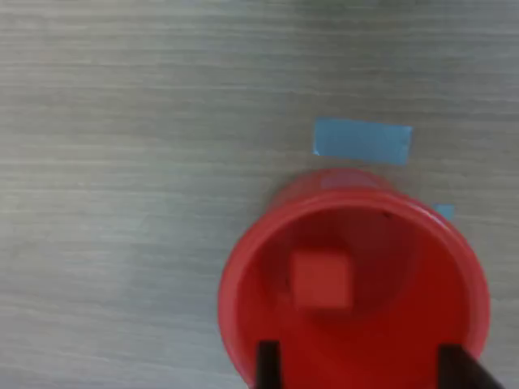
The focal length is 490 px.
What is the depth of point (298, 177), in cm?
24.0
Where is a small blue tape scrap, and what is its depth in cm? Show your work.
Pixel: (343, 138)
Endpoints: (315, 135), (409, 146)
Size in pixels = √((409 - 315)² + (146 - 135)²) = 95 px
Real size ≈ 4.4 cm
Distance = focal length · real size / size in pixels = 490 · 4.4 / 95 = 22.7 cm
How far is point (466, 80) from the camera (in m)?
0.221
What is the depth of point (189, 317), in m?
0.268
